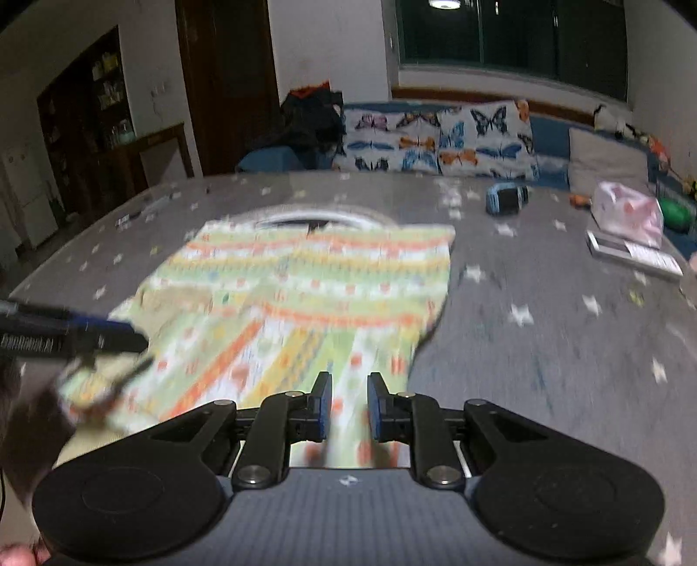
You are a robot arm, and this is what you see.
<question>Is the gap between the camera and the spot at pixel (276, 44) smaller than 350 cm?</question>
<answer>yes</answer>
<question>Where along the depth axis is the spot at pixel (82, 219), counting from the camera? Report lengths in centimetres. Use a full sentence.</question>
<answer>Along the camera's viewing axis, the spot at pixel (82, 219) is 290.8 cm out.</answer>
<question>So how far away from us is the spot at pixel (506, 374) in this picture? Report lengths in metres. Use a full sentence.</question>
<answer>Along the camera's viewing axis, the spot at pixel (506, 374) is 0.202 m out.</answer>
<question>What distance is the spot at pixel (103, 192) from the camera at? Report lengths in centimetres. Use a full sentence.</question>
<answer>The spot at pixel (103, 192) is at a depth of 285.2 cm.</answer>
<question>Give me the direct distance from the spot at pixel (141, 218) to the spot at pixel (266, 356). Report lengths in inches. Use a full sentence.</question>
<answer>The segment joining the spot at pixel (141, 218) and the spot at pixel (266, 356) has a length of 20.6 in.</answer>
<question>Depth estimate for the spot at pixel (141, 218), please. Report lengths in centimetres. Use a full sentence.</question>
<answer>Relative to the camera, the spot at pixel (141, 218) sits at a depth of 53.7 cm.</answer>
